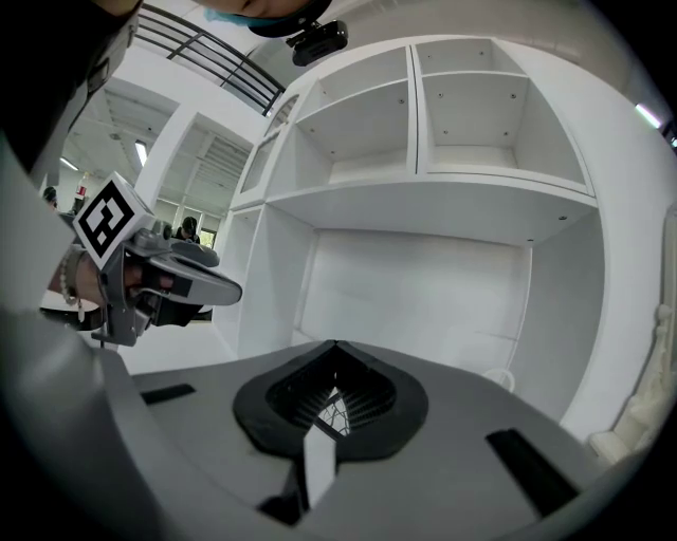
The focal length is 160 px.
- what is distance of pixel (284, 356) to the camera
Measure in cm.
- About 8.2 centimeters
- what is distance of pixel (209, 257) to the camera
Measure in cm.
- About 84.0 centimeters
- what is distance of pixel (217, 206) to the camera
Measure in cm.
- About 398.9 centimeters
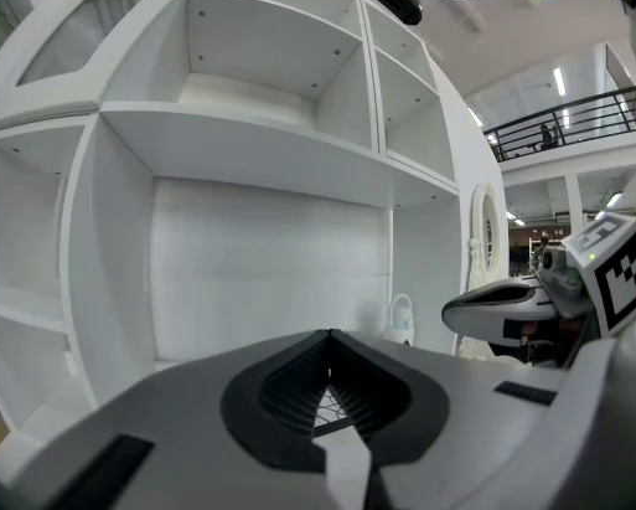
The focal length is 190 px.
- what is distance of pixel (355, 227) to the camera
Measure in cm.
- About 57.4 centimeters
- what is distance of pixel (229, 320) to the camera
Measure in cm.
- About 42.6 centimeters
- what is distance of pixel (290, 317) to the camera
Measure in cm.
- About 49.2 centimeters
